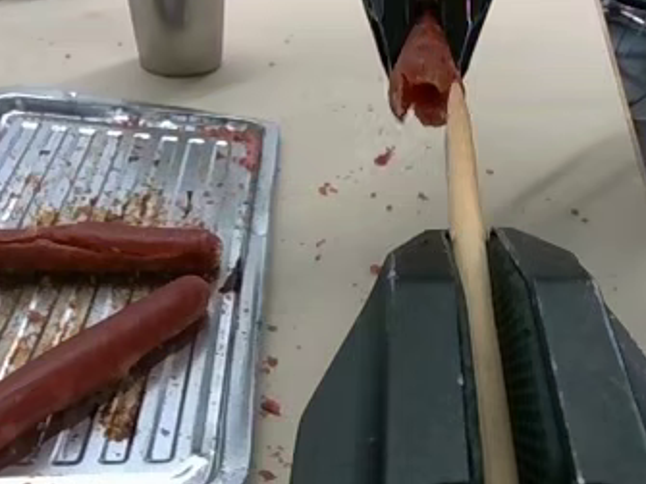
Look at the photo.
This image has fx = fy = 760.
**Less than 21 centimetres from the camera: is that where the surface at <396, 228> is?**
Nope

**How far into the scene is the surface at <294, 209>, counting from the camera, in centimeters?**
33.9 centimetres

**i need the depth for the surface at <186, 319>
I need it in centimeters.**
26.3 centimetres

**Of the surface at <415, 313> and the surface at <137, 56>, which has the smaller depth?**
The surface at <415, 313>

